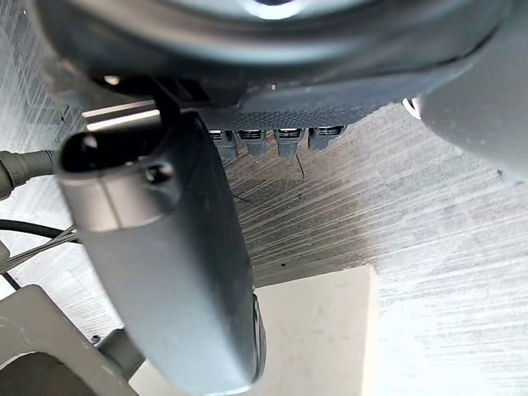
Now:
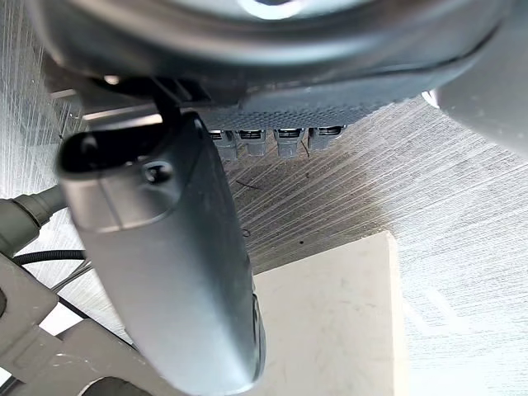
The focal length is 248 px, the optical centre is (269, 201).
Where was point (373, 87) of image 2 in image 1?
on the gripper
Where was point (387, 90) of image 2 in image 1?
on the gripper
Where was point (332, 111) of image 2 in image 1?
on the gripper
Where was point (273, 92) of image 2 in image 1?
on the gripper
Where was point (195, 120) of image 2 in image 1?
on the gripper
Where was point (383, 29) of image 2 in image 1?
on the gripper
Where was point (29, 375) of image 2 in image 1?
out of view
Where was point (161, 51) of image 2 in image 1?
on the gripper
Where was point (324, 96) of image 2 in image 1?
on the gripper
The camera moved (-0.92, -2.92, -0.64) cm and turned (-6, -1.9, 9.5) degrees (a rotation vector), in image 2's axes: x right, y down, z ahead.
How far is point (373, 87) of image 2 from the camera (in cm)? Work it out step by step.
Same point in image 1: it moves with the camera, so can't triangulate
Depth ≈ 5.8 cm
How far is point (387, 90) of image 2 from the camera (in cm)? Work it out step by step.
Same point in image 1: it moves with the camera, so can't triangulate
Depth ≈ 6.0 cm
